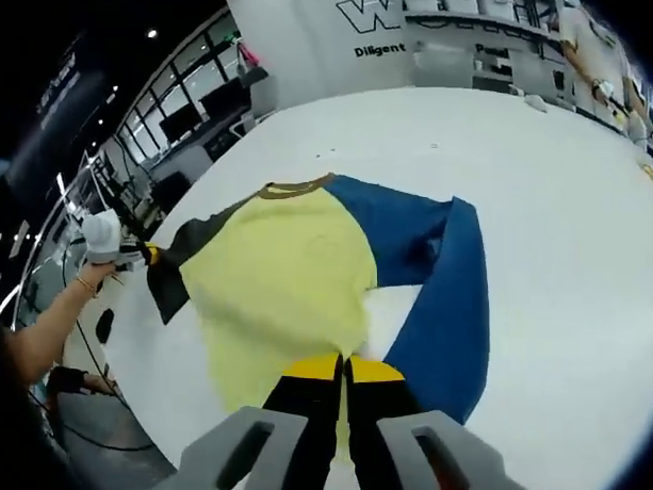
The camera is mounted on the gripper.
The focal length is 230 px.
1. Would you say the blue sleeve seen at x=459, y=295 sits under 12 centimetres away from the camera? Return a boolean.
false
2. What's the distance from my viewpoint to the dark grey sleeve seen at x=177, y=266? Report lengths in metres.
~0.346 metres
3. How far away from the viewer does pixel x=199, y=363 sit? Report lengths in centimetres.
~21.4 centimetres
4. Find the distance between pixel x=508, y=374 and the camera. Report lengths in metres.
~0.115 metres
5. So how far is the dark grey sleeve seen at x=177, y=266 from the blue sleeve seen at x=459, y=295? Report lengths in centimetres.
~42.7 centimetres
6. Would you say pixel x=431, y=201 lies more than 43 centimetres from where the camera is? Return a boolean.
false
